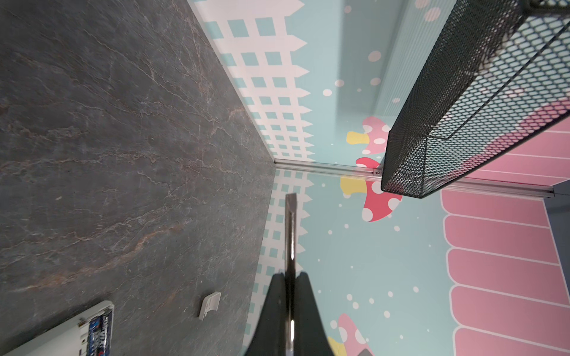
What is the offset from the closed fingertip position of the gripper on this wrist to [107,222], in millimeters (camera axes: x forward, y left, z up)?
(111, 186, 3)

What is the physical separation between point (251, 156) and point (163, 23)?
0.336 m

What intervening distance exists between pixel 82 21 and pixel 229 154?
0.280m

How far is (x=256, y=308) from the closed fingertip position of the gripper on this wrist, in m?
0.728

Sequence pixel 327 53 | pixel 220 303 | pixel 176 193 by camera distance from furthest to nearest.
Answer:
1. pixel 220 303
2. pixel 327 53
3. pixel 176 193

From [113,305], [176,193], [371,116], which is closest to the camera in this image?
[113,305]

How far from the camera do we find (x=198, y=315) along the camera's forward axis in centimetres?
37.9

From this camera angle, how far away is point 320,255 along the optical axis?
28.39 inches

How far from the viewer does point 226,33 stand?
359 mm

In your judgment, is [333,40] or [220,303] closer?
[333,40]

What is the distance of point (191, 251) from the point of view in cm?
34.0

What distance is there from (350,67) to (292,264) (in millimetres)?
397

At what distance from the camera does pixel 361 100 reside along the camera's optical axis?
18.11 inches

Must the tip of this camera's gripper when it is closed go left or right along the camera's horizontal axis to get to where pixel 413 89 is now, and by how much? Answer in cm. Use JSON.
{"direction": "right", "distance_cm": 22.8}

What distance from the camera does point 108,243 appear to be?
0.684 ft

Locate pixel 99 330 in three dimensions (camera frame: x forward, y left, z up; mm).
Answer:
(195, 186, -146)

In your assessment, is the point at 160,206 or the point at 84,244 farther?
the point at 160,206

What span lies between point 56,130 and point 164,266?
19.9 cm

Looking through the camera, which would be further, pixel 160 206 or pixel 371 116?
pixel 371 116

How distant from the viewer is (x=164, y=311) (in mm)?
294

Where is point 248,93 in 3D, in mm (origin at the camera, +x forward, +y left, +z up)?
(499, 101, 184)

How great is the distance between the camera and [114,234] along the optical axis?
0.213 m

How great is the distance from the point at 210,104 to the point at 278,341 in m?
0.357

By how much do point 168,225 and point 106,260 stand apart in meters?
0.079

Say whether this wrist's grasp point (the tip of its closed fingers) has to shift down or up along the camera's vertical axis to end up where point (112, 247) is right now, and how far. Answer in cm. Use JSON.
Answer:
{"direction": "down", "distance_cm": 2.5}

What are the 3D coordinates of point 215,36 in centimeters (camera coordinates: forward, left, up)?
(36.7, 13.5, 23.5)

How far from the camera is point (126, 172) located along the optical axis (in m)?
0.219
